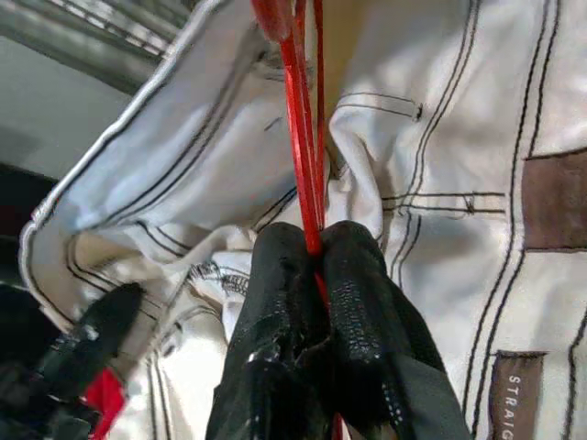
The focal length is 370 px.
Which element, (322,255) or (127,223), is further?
(127,223)

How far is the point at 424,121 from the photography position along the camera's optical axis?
0.174 meters

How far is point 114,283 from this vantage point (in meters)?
0.235

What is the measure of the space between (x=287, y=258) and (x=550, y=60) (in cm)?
14.0

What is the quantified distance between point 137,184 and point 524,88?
18.6cm

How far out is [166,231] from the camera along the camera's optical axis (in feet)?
0.743

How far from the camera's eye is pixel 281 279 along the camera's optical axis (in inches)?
2.81

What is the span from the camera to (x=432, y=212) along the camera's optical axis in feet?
0.542

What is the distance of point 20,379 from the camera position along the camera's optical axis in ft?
0.628

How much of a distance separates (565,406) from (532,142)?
0.307ft

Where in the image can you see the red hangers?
(298, 137)

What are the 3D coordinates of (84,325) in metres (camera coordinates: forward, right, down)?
(0.214, -0.121, 0.062)

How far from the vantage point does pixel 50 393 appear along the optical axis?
0.641 ft

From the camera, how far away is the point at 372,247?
0.085m

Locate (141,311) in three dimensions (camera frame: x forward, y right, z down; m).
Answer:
(0.237, -0.097, 0.059)

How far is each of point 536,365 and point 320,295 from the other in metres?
0.095

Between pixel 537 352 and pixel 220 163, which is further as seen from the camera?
pixel 220 163

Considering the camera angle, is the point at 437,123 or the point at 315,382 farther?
the point at 437,123
